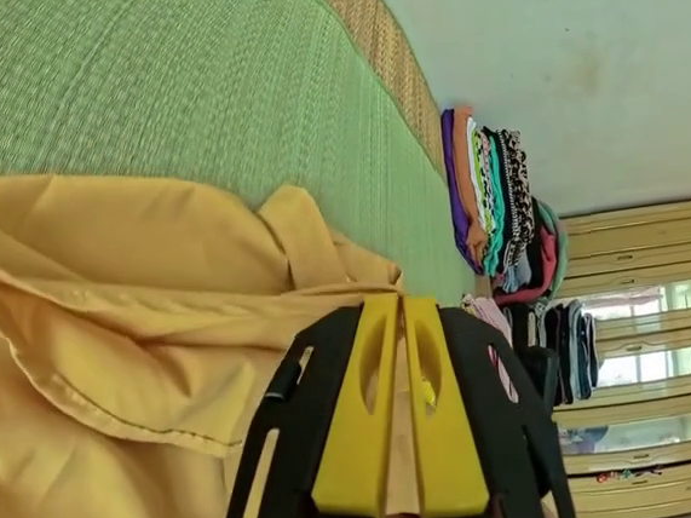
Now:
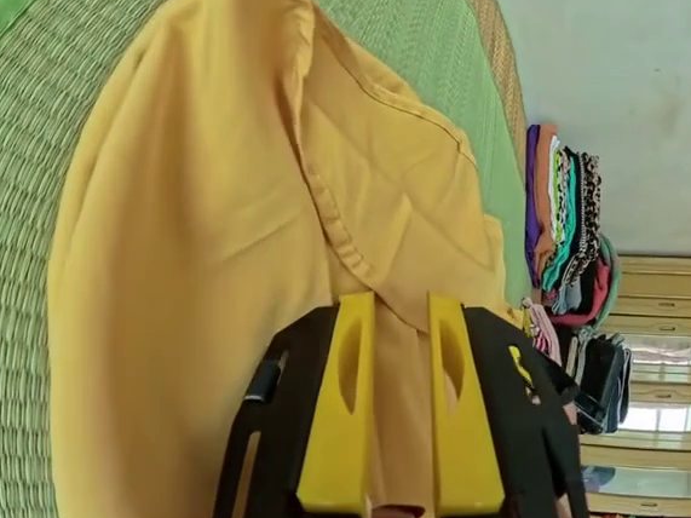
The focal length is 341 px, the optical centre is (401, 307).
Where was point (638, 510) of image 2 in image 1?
[632, 463]
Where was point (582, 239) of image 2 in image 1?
[514, 222]
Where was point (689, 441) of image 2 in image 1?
[671, 386]
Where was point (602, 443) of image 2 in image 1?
[586, 406]
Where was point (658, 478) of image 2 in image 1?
[648, 428]
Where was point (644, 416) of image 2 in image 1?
[624, 369]
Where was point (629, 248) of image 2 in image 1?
[573, 210]
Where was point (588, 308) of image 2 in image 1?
[540, 280]
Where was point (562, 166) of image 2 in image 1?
[482, 148]
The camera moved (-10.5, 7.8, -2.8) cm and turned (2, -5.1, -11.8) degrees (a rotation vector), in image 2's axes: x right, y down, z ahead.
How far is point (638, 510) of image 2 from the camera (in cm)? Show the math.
Match in image 1: (632, 463)
Lens distortion: too large to triangulate
Depth by eye ≈ 161.1 cm
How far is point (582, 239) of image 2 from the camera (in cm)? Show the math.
Match in image 1: (514, 222)
Lens distortion: too large to triangulate
Depth by eye ≈ 103.2 cm
